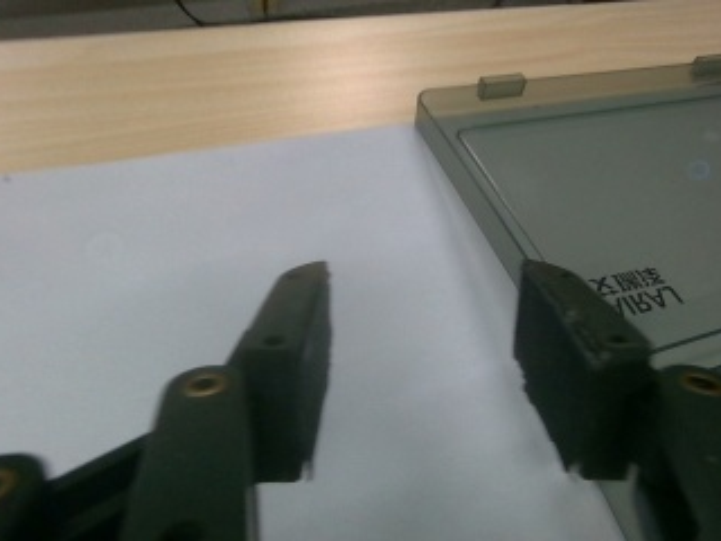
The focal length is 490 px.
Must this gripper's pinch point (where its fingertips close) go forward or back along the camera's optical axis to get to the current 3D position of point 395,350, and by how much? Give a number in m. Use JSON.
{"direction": "forward", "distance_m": 0.034}

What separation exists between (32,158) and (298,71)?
0.120 m

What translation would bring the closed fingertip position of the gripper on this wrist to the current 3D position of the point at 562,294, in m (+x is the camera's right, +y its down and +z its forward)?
(0.021, -0.004, -0.030)

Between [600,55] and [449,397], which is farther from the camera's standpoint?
[600,55]

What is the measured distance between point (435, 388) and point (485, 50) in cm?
20.2

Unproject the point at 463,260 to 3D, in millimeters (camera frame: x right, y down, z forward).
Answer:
(35, -3, 166)

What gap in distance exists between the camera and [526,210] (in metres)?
0.180

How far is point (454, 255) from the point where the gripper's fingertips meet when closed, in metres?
0.058

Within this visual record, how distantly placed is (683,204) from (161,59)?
9.38 inches

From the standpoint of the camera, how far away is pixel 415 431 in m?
0.135

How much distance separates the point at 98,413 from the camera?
0.131 meters

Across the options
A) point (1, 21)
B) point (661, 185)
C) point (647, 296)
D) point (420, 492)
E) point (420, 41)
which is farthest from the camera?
point (1, 21)

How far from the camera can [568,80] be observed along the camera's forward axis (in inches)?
9.71

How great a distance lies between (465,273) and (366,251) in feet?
0.112

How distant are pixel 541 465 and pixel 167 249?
0.129 metres

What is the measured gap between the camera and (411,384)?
0.142 m

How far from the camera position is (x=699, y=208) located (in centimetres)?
19.0

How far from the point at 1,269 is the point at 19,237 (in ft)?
0.038

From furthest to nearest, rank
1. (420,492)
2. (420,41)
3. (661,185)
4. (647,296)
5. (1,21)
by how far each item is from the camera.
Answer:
(1,21) > (420,41) > (661,185) > (647,296) > (420,492)

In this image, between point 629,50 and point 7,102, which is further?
point 629,50

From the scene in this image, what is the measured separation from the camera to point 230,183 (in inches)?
6.81

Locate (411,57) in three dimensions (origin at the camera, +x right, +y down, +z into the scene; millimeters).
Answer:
(27, -111, 253)

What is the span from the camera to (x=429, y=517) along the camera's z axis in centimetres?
12.5

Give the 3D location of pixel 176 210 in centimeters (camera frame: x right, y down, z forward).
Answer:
(-6.1, -2.0, 16.5)

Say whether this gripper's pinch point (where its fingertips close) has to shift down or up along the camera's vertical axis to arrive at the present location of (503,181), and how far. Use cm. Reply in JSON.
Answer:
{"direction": "up", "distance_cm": 4.2}

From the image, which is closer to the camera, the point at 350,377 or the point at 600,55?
the point at 350,377

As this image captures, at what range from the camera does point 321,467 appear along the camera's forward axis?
0.129 m
